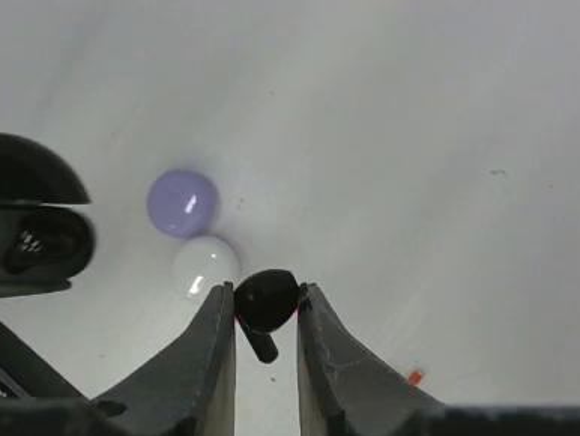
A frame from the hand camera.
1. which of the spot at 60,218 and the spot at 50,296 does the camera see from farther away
The spot at 50,296
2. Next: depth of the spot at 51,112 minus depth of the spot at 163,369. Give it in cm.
Approximately 37.3 cm
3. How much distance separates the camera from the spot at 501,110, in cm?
Approximately 39.6 cm
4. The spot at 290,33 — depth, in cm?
Approximately 43.0 cm
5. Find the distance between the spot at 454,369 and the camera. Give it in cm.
Approximately 38.6 cm
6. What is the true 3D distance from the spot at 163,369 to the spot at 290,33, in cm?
Approximately 37.5 cm
